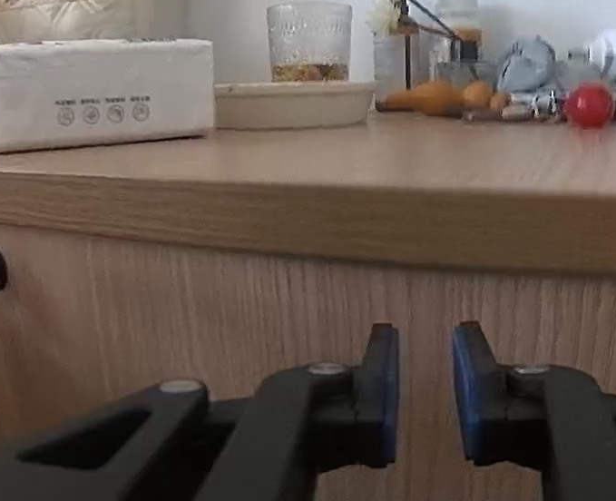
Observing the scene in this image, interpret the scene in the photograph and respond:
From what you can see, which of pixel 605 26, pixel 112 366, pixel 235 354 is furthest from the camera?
pixel 605 26

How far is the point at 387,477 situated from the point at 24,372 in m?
0.193

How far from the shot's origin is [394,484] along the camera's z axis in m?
0.245

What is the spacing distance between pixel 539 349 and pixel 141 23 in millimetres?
563

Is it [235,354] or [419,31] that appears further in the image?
[419,31]

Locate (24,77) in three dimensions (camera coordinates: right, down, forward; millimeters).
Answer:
(-157, -88, 335)

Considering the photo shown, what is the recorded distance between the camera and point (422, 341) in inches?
8.79

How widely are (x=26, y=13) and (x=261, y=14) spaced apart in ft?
0.848

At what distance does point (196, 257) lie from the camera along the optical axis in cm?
25.3

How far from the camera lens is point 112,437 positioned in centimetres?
8.4

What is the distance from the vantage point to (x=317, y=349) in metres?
0.242

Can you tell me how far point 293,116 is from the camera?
438 mm

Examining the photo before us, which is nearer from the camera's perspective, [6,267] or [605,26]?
[6,267]

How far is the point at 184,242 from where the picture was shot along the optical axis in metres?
0.245

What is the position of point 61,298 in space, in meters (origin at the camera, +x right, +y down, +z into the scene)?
(-0.113, 0.023, 0.294)

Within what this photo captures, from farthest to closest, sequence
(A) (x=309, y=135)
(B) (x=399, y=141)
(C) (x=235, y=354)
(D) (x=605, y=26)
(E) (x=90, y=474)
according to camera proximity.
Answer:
(D) (x=605, y=26) > (A) (x=309, y=135) > (B) (x=399, y=141) > (C) (x=235, y=354) > (E) (x=90, y=474)

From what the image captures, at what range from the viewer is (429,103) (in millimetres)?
518

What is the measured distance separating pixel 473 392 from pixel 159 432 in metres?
0.048

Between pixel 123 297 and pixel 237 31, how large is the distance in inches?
19.99

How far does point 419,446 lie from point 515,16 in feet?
1.626

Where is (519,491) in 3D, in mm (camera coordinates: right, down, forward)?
(73, 88, 224)

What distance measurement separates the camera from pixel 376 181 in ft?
0.699

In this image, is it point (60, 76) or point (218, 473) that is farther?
point (60, 76)
